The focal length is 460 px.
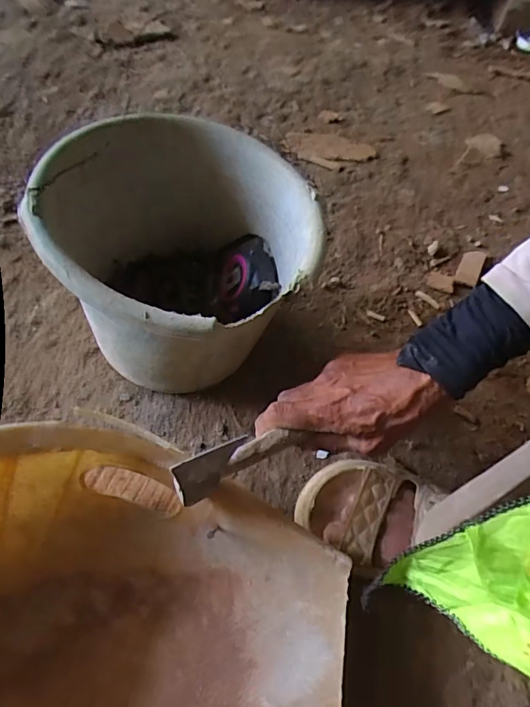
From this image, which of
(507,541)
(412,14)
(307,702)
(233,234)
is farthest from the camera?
(412,14)

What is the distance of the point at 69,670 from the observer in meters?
0.370

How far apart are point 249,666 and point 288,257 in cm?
37.2

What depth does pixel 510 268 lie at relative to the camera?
36.7 centimetres

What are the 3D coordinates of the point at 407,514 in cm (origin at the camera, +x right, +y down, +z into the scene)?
(13.5, 15.3, 44.0)

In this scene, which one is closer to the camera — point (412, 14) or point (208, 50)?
point (208, 50)

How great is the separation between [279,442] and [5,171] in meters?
0.635

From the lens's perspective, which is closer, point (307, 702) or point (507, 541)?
point (507, 541)

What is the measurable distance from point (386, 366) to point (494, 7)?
145.2 cm

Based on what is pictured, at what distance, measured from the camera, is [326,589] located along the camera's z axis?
385 mm

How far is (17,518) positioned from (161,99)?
776 mm

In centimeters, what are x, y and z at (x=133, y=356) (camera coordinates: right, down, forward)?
(-13.0, 0.3, 45.8)

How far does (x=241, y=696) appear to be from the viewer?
1.164ft

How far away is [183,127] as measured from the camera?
0.496 m

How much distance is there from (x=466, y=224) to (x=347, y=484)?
1.811 ft

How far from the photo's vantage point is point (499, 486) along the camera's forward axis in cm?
24.7

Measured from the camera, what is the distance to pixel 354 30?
1.223 m

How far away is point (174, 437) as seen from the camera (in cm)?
50.5

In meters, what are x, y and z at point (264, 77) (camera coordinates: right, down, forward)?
(-0.002, -0.580, 0.974)

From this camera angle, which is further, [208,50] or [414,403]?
[208,50]

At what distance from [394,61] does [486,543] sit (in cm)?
124.2

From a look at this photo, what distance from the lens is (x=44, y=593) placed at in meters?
0.394

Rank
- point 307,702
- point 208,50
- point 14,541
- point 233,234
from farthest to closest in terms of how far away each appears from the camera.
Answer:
point 208,50
point 233,234
point 14,541
point 307,702
